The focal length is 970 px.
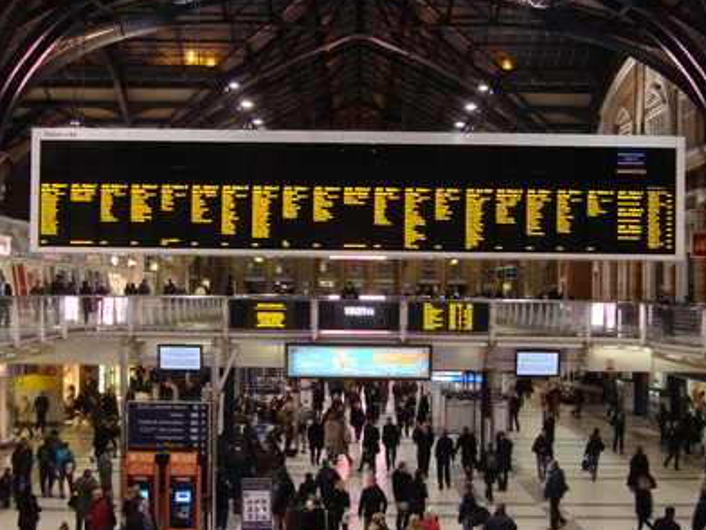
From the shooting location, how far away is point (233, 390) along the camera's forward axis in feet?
72.8

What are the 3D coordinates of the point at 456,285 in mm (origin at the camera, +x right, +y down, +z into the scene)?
(7402, 1490, 69372)

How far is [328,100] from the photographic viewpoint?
2315 inches

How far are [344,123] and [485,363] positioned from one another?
168 ft

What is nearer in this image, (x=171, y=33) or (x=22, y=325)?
(x=22, y=325)

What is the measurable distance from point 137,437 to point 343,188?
5967mm

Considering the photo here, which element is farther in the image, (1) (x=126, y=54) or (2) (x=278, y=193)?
(1) (x=126, y=54)

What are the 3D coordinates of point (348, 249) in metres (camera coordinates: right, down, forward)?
(-0.09, -0.28, 18.11)

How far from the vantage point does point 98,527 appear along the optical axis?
14.8m

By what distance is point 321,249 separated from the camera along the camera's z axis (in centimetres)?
1806

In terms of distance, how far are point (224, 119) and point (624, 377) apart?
2199 cm

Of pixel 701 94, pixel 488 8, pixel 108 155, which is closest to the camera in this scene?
pixel 108 155

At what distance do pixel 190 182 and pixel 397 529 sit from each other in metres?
7.46

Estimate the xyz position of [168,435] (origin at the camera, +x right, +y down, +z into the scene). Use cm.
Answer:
(-305, 281, 1588)

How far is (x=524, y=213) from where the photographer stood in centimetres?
1838

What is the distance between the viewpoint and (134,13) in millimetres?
28831

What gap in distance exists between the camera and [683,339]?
20386 mm

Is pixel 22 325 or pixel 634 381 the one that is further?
pixel 634 381

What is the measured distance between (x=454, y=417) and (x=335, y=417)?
13.0ft

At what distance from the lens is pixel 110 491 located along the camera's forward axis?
1746 cm

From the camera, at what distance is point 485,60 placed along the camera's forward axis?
39.5m

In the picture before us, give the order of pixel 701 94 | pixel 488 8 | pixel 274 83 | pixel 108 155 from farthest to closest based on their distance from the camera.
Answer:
pixel 274 83, pixel 488 8, pixel 701 94, pixel 108 155

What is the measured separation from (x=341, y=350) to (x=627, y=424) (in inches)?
766
